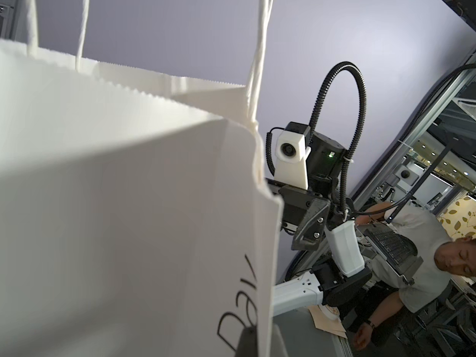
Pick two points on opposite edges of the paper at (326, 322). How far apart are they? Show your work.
Actual size ≈ 16.6 cm
Edge pixels: (310, 312), (346, 335)
Apparent size = sqrt((346 - 310)^2 + (335 - 312)^2) = 43 px
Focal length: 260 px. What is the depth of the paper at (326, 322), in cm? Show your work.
Distance = focal length * actual size / apparent size = 260 * 16.6 / 43 = 100.4 cm
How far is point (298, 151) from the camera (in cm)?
29.9
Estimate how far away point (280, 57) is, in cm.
66.4
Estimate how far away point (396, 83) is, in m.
0.694
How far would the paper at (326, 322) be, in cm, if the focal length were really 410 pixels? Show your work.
Distance = focal length * actual size / apparent size = 410 * 16.6 / 43 = 158.3 cm
